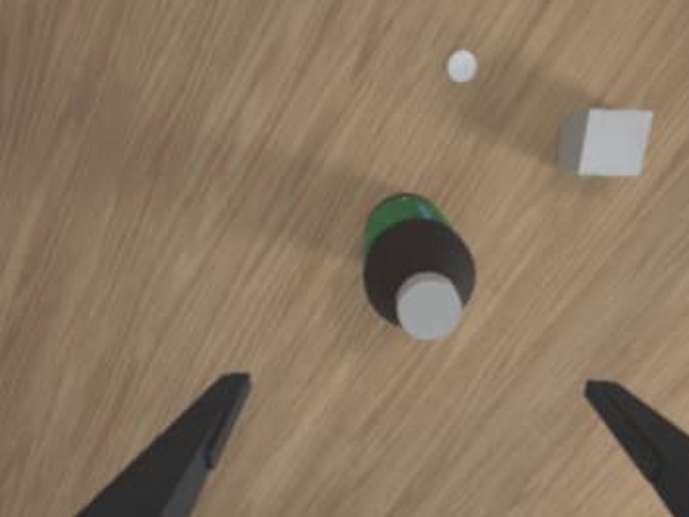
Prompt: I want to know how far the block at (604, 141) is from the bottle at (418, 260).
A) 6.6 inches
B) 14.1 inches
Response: A)

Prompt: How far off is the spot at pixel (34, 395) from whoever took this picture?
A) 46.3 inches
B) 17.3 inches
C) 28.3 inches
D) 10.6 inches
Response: B)

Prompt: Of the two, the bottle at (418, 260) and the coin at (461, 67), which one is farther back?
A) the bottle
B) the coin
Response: B)

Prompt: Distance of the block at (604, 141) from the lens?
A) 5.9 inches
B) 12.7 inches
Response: B)

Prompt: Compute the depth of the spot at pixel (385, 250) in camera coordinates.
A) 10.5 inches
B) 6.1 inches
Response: A)

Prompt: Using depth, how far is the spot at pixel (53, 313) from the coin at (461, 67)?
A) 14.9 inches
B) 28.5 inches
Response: A)

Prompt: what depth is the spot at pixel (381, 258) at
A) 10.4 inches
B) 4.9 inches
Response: A)

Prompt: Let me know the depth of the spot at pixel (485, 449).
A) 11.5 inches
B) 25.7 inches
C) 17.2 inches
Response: C)

